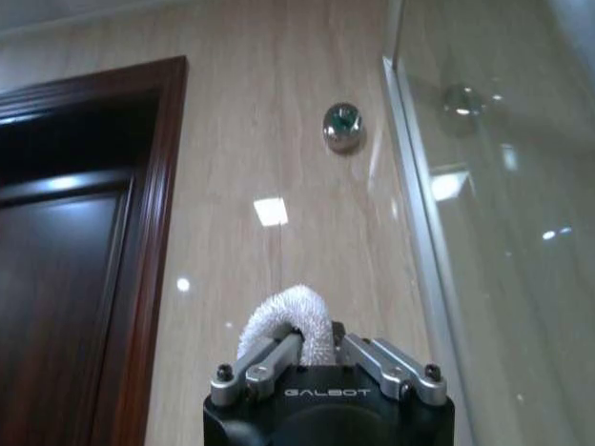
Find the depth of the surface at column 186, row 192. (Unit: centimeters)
70.3 cm

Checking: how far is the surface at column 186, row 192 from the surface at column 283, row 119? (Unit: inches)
10.1 in

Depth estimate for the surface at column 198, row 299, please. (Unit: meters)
0.623 m

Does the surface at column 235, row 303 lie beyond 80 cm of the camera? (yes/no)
No

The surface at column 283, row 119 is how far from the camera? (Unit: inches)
28.9 in

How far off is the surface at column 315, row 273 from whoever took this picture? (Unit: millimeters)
606 mm

